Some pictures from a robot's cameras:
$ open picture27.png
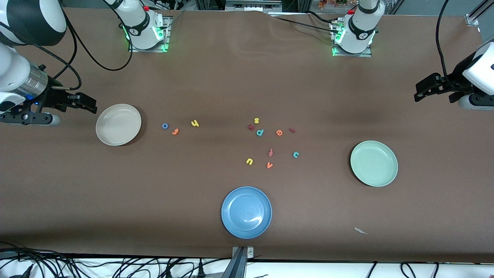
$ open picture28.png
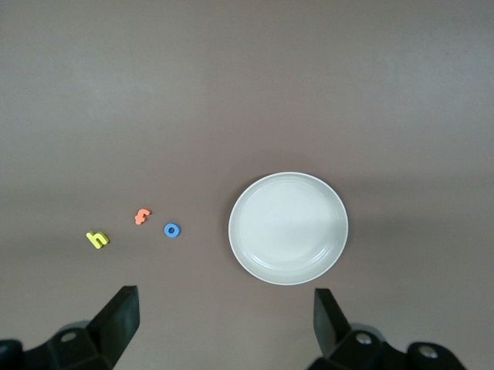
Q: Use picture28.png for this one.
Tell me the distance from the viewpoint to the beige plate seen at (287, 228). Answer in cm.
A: approx. 51.4 centimeters
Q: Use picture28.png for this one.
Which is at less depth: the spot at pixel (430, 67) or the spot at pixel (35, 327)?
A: the spot at pixel (430, 67)
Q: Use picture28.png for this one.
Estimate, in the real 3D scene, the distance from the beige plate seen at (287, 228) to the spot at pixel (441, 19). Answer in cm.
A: approx. 40.1 centimeters
